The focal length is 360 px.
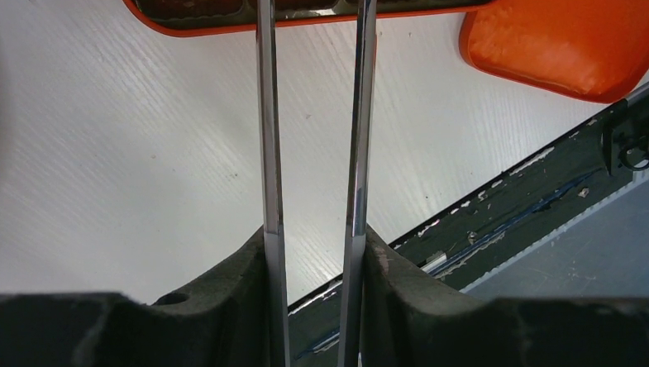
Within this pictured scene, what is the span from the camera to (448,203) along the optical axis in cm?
32.5

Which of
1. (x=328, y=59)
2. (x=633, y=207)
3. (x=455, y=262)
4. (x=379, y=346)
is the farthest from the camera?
(x=633, y=207)

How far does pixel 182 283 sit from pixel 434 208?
223mm

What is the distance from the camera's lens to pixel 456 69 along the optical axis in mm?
256

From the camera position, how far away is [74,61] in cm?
18.5

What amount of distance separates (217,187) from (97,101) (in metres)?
0.088

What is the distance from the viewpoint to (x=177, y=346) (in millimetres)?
50

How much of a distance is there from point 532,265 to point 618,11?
0.890ft

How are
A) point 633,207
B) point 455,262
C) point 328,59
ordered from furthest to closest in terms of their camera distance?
point 633,207, point 455,262, point 328,59

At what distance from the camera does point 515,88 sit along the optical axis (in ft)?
0.924

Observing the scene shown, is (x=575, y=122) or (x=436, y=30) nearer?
(x=436, y=30)

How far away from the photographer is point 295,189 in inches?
10.55

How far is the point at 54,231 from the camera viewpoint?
0.229 m

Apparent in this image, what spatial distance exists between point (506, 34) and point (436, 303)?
24.6 centimetres

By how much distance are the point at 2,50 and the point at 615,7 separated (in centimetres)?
39.1

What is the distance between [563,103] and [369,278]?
0.970ft

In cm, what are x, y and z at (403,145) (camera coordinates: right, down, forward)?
(6.0, -3.0, 27.7)

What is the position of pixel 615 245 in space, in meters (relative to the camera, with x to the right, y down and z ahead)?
(0.367, 0.078, 0.451)

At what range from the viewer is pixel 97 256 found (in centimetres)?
24.8

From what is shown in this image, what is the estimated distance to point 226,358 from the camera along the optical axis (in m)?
0.064

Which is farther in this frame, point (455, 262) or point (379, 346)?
point (455, 262)

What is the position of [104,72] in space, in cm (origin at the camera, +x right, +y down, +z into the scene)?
(-12.0, -6.1, 19.2)

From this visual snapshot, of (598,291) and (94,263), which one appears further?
(598,291)
